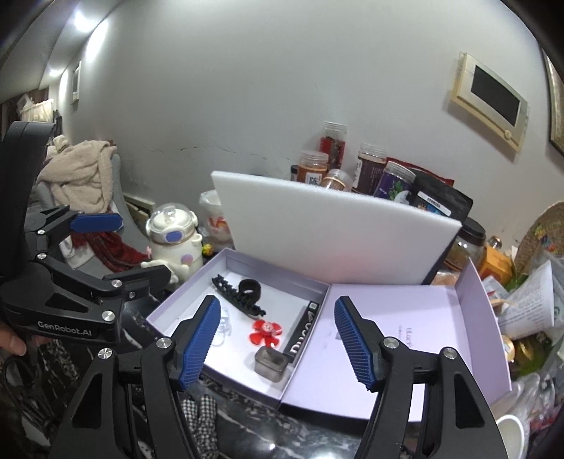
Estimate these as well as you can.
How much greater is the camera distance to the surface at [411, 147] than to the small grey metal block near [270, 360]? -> 14.3 cm
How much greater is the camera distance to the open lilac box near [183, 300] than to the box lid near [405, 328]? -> 10.8 cm
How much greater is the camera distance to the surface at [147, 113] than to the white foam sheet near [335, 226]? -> 40.1 cm
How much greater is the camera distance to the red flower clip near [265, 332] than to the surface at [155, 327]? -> 6.1 cm
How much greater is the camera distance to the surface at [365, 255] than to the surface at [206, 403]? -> 8.6 cm
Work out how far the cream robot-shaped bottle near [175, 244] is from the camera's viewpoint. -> 32.3 cm
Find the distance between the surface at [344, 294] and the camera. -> 33.4 cm
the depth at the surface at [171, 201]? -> 83.9 cm
